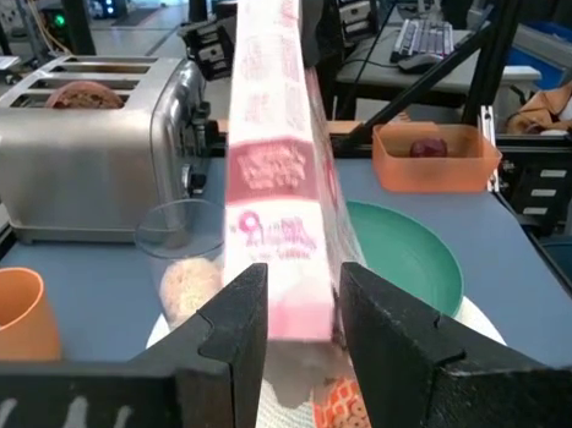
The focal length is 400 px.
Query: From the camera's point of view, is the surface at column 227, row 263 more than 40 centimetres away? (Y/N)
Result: N.
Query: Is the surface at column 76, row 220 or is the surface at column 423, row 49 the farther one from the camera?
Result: The surface at column 423, row 49.
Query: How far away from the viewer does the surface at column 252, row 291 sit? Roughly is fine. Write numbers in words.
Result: Nine centimetres.
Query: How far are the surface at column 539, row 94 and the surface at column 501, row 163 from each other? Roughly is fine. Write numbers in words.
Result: Ninety-two centimetres.
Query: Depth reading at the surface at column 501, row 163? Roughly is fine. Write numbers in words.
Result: Seventy-nine centimetres.
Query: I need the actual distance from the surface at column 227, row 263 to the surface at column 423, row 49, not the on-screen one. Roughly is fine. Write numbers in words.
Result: One hundred four centimetres.
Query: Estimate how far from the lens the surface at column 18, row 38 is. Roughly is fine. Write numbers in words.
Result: Four hundred ten centimetres.
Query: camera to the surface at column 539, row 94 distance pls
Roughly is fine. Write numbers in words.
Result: One hundred forty-nine centimetres.
